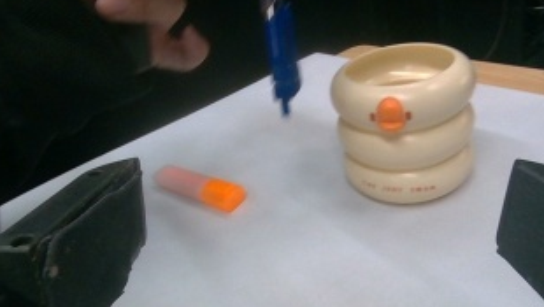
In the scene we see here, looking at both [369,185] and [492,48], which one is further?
[492,48]

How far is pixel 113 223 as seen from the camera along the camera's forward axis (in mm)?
78

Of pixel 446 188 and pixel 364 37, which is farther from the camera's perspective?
pixel 364 37

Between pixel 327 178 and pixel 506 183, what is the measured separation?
0.14 meters

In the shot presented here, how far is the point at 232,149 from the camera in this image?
0.44m

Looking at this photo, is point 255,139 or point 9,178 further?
point 255,139

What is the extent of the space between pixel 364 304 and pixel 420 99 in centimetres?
13.3

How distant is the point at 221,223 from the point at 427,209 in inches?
6.61

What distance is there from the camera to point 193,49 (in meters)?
0.28

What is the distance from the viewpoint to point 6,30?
22.6cm

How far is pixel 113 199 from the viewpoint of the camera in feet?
0.26

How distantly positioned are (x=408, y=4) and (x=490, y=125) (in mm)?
1300

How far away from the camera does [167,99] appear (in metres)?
1.21

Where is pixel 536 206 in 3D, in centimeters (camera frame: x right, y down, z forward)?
(5.4, 1.1, 7.6)

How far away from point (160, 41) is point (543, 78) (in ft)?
1.42

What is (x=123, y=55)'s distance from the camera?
0.23 meters

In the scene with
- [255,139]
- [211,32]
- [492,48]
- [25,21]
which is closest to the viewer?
[25,21]

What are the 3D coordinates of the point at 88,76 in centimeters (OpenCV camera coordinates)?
(-10.9, -4.6, 23.0)

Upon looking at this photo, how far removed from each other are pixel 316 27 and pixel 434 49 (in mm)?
1242

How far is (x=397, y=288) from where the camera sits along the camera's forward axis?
0.23 meters

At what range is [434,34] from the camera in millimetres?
1481

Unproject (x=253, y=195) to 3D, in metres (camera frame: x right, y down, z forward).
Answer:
(-0.017, 0.039, 0.354)

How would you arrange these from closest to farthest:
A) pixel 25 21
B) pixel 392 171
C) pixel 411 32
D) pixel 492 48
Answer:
1. pixel 25 21
2. pixel 392 171
3. pixel 492 48
4. pixel 411 32
